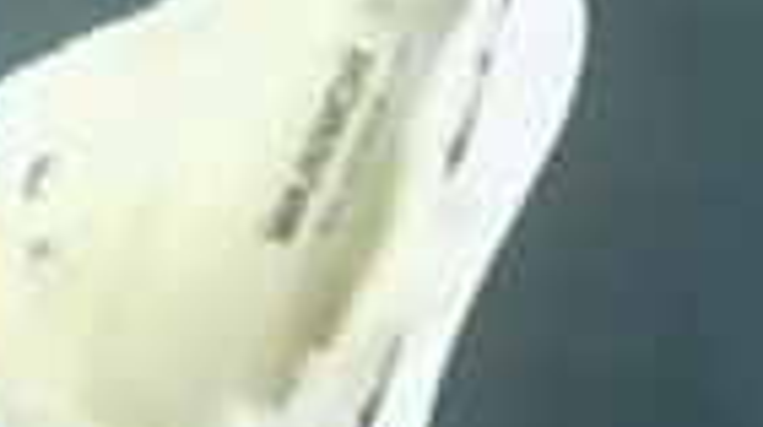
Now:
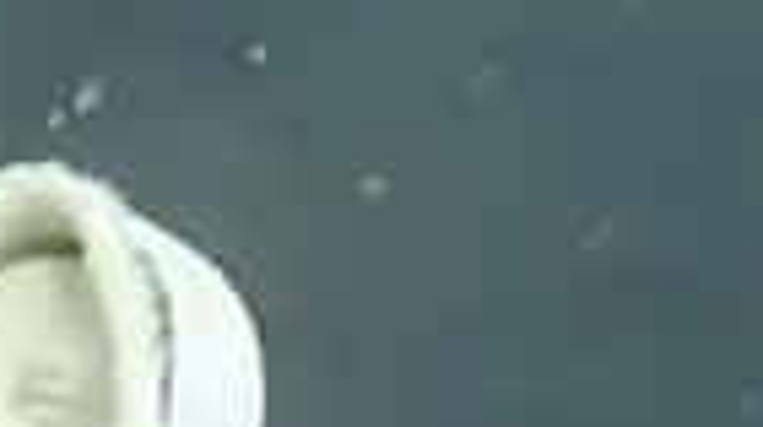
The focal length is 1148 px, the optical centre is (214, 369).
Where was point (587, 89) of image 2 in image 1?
out of view
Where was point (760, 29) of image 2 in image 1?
out of view
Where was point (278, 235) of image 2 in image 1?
out of view
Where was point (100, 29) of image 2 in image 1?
out of view
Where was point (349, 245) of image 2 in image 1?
out of view
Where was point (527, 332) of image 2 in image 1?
out of view
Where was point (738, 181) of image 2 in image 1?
out of view
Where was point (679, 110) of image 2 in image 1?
out of view
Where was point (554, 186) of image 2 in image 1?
out of view
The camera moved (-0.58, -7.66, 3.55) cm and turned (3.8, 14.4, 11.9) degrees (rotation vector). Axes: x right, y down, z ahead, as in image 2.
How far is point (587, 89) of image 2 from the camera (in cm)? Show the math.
In image 1: out of view, so can't triangulate
Depth ≈ 24.1 cm
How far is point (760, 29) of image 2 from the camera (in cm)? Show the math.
In image 1: out of view, so can't triangulate
Depth ≈ 23.2 cm
